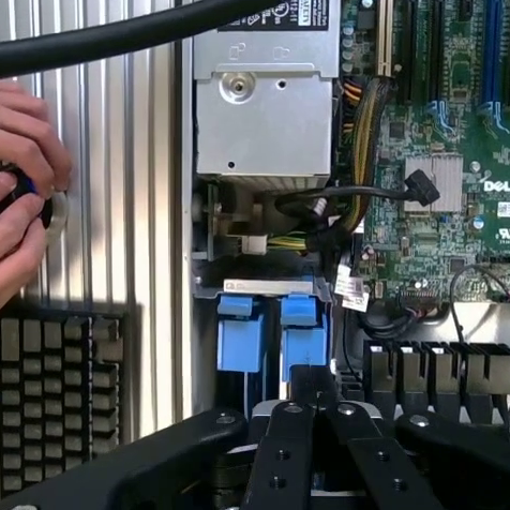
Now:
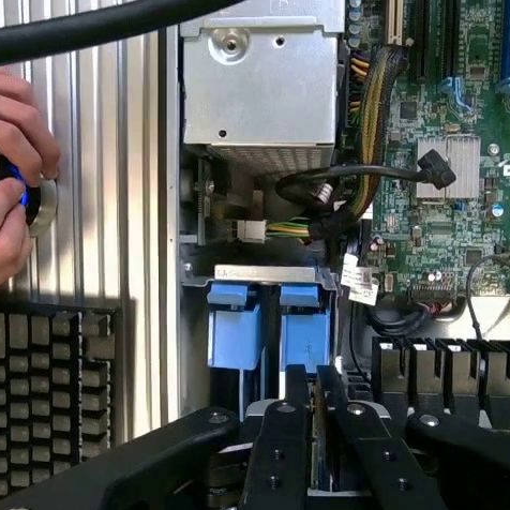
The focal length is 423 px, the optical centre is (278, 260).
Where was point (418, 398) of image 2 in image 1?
[405, 396]
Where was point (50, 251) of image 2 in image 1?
[61, 259]
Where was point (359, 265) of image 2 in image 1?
[351, 275]
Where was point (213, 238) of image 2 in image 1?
[221, 253]
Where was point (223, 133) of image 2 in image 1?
[231, 164]
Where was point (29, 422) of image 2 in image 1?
[42, 421]
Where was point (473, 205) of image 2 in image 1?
[456, 217]
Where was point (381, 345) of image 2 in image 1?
[372, 348]
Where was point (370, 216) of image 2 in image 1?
[361, 230]
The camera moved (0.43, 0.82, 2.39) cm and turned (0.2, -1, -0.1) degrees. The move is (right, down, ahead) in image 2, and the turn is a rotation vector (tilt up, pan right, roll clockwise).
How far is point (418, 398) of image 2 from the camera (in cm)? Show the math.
Same point in image 1: (405, 396)
Lens distortion: small
Without the rotation = (405, 396) rotated by (-0.2, 1, 0.1) degrees = (413, 399)
Parallax in x = 413 - 418 = -5 px, too small to triangulate
Depth by eye ~ 24.7 cm
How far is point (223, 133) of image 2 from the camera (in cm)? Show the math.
Same point in image 1: (231, 164)
Lens distortion: small
Without the rotation = (231, 164) rotated by (-0.2, 1, 0.1) degrees = (239, 166)
Parallax in y = 166 - 133 = 33 px
Pixels from centre = 166 - 260 = -94 px
Depth = (focal length * move down - pixels from centre * move ahead) / parallax = (423 * 0.82 - (-94) * 2.39) / 33 = (346.86 - (-224.66)) / 33 = 571.52 / 33 = 17.3 cm
